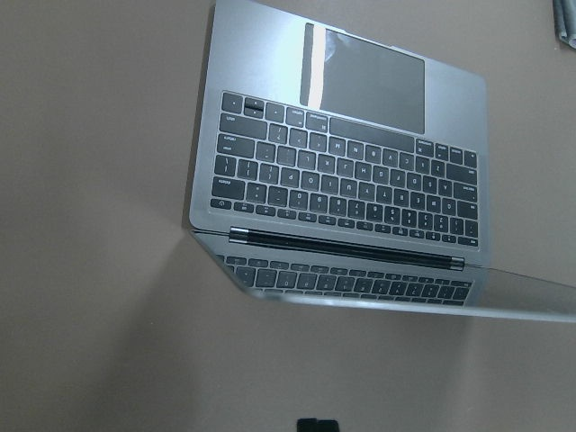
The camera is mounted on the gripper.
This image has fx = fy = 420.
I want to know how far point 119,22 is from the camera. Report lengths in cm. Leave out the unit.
34.1

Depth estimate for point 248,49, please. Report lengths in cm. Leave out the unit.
37.0

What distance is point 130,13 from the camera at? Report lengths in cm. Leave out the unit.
34.6

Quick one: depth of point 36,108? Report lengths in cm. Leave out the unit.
30.9

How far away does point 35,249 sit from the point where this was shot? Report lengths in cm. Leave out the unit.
29.5

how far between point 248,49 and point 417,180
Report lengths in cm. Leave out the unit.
20.0

